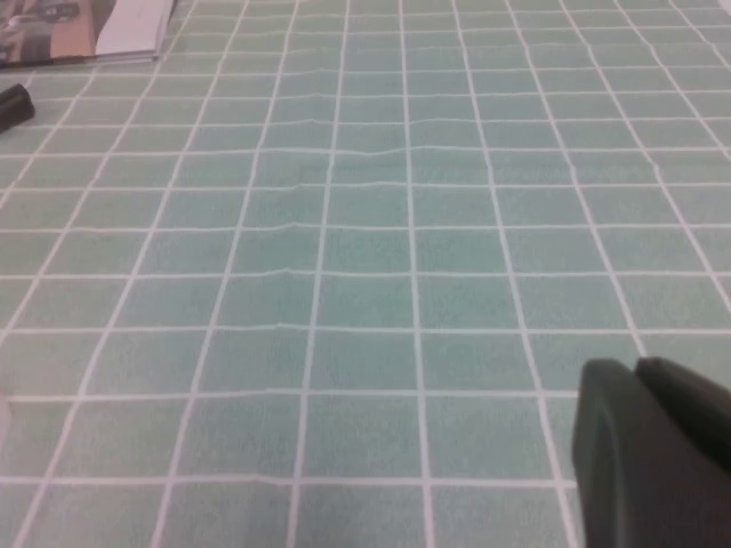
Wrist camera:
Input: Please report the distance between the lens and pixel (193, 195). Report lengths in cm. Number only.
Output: 41.0
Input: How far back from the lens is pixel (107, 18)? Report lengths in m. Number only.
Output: 0.602
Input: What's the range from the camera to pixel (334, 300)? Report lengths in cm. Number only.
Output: 33.6
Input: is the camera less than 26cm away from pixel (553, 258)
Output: no
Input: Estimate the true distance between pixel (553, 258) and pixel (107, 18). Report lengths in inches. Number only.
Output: 17.9
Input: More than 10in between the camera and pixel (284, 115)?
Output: yes
